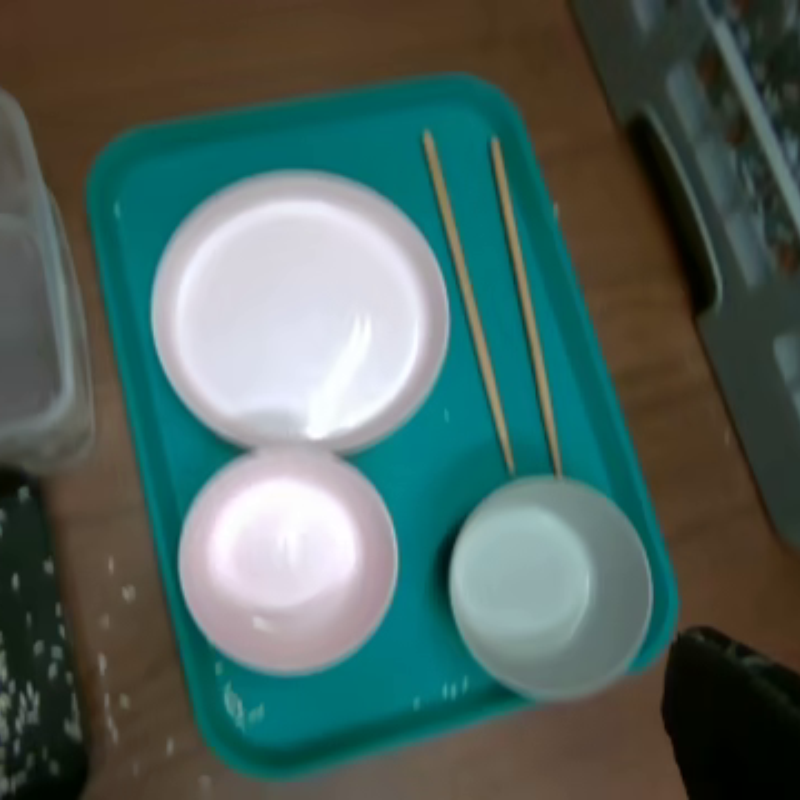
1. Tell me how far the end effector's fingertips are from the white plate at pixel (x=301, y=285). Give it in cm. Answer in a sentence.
The gap between the jaw tips and the white plate at pixel (x=301, y=285) is about 39.1 cm.
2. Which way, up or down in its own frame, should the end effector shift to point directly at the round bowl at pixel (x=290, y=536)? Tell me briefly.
The gripper should go down.
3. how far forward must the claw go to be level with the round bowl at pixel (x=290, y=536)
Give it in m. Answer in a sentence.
Ignoring sideways offset, the round bowl at pixel (x=290, y=536) is ahead of the fingertips along the approach axis by 0.280 m.
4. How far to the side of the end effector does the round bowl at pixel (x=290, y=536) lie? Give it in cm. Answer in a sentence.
The sideways correction needed to align the end effector with the round bowl at pixel (x=290, y=536) is 2.0 cm left.
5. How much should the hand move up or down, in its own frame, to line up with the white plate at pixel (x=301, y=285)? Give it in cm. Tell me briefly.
Shift 6.7 cm down.
